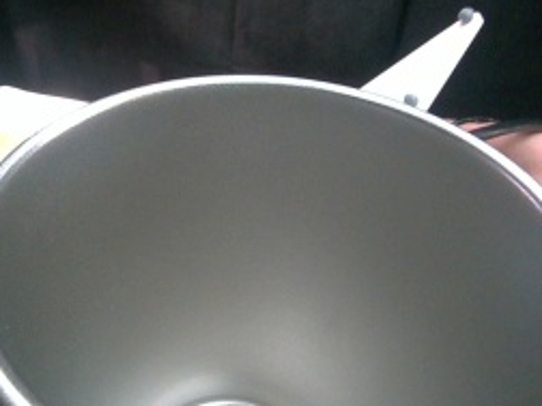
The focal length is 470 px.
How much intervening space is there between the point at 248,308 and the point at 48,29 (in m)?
1.35

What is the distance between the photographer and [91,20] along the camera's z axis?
3.869ft

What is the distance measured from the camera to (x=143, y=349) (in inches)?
4.58

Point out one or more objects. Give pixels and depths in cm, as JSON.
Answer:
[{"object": "cup", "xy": [284, 280], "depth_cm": 13.0}]

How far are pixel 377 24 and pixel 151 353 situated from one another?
1.05 m

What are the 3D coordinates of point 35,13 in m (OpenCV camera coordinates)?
(-0.644, -0.520, 1.207)

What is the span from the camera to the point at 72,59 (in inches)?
49.59

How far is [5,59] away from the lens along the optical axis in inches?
51.46

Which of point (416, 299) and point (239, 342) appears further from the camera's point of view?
point (239, 342)

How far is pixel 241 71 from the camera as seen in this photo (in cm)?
116.2

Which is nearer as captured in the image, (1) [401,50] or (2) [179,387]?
(2) [179,387]

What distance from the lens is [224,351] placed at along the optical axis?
13.7 cm

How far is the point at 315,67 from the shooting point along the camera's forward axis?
1.12 meters

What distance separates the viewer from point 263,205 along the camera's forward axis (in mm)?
122

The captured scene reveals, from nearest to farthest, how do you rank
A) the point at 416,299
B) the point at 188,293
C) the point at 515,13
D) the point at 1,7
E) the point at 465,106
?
the point at 416,299 → the point at 188,293 → the point at 515,13 → the point at 465,106 → the point at 1,7

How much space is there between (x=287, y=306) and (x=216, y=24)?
1087 mm

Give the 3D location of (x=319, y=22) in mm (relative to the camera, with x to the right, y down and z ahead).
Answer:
(101, -398, 1064)
